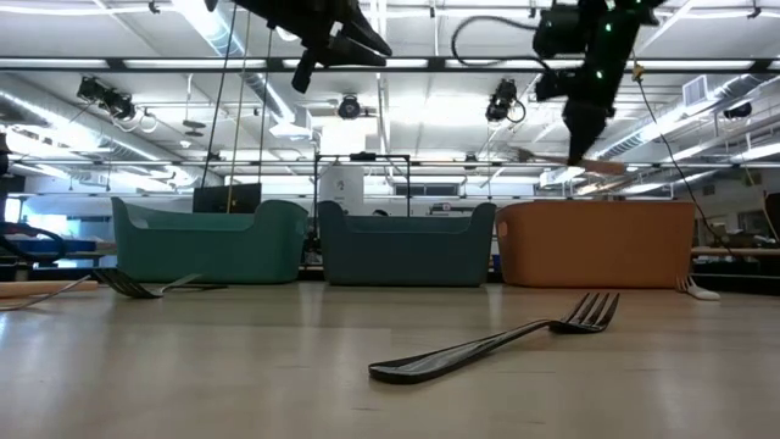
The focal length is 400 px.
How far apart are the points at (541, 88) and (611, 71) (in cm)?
9.0
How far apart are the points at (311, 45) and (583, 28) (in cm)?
37.6
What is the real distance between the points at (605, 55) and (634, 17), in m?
0.052
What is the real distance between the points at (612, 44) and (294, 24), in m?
0.411
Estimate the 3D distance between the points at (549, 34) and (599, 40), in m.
0.073
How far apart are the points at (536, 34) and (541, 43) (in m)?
0.015
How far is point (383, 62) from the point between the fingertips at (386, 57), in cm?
0.8
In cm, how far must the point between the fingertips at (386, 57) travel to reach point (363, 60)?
3.3
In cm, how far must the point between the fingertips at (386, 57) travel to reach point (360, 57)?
3.7
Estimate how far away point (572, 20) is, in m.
0.557
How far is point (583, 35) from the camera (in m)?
0.563
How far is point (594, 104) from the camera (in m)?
0.503
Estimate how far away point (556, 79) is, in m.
0.558
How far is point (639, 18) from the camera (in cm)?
50.8
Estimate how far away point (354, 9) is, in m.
0.442
